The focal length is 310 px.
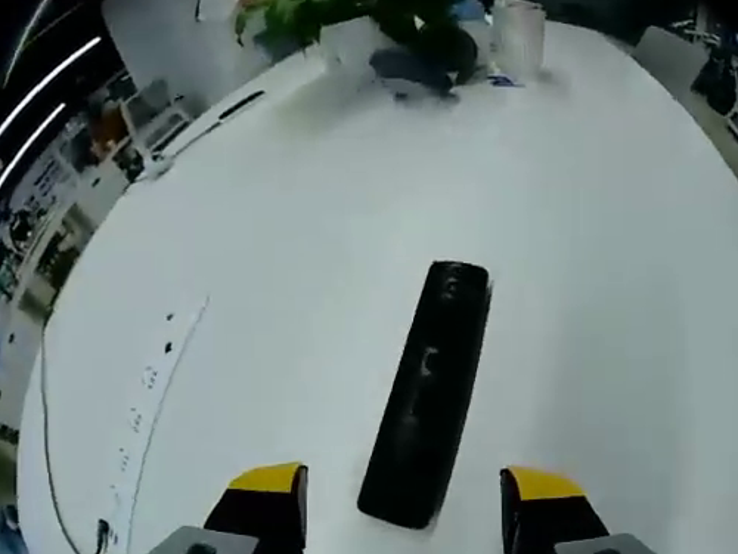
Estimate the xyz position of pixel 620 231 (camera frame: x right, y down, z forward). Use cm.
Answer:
(19.3, -4.3, 18.4)

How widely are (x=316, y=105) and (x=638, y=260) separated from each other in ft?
1.54

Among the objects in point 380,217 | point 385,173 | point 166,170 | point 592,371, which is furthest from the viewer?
point 166,170

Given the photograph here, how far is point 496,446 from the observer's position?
0.440 feet

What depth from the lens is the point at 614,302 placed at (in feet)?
0.52

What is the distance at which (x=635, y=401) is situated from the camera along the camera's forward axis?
0.12 m

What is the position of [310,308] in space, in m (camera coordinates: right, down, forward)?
(-0.041, 0.021, 0.216)

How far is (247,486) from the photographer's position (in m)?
0.09

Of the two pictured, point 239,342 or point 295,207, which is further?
point 295,207

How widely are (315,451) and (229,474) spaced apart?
0.224 feet

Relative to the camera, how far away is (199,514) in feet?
0.48

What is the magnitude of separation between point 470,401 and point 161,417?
0.24 meters

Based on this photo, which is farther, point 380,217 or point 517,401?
point 380,217

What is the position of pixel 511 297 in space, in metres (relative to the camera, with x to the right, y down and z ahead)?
(0.088, 0.012, 0.180)

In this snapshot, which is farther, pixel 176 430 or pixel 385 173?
pixel 385 173

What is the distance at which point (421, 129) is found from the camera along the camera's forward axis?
31.8cm

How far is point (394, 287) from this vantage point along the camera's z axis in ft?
0.68

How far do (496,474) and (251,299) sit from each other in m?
0.21

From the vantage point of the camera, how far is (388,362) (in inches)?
7.02

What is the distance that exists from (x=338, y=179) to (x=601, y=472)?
0.31m

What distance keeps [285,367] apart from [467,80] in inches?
17.73

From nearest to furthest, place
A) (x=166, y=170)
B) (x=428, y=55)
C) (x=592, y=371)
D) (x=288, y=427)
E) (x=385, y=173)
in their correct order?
(x=592, y=371)
(x=288, y=427)
(x=385, y=173)
(x=428, y=55)
(x=166, y=170)

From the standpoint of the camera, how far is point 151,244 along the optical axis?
0.35 meters
